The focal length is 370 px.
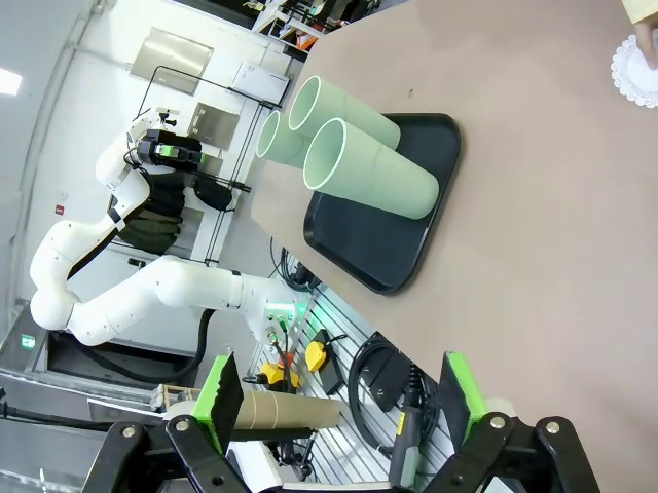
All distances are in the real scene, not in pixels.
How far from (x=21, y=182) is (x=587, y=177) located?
13.862 ft

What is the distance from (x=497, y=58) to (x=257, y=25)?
3410 mm

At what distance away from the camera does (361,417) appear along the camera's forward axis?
0.70 metres

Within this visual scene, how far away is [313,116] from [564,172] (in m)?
0.32

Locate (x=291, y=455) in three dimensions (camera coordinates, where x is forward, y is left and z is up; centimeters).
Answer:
(82.5, 9.6, -47.7)

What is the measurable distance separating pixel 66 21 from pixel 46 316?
11.026ft

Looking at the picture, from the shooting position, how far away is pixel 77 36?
269.5 centimetres

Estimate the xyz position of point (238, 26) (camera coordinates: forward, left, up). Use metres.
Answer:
(3.610, 1.064, 2.696)

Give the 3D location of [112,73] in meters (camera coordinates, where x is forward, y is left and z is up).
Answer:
(3.150, 2.329, 2.001)

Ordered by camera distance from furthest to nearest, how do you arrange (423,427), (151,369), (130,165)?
(151,369)
(130,165)
(423,427)

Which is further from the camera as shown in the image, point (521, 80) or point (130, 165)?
point (130, 165)

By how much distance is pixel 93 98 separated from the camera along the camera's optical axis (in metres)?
3.13

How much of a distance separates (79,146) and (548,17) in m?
4.23

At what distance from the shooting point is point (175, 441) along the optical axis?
0.09 meters

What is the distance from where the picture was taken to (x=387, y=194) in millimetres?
425

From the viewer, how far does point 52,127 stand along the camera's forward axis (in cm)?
300.6

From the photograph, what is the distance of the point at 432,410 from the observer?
547mm

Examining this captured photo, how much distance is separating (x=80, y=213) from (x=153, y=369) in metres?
2.32

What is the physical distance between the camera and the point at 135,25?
3071 mm

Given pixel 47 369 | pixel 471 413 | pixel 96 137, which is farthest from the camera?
pixel 47 369

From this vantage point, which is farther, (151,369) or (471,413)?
(151,369)

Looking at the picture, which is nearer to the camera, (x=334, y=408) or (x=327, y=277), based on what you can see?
(x=327, y=277)

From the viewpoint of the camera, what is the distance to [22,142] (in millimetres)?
2501
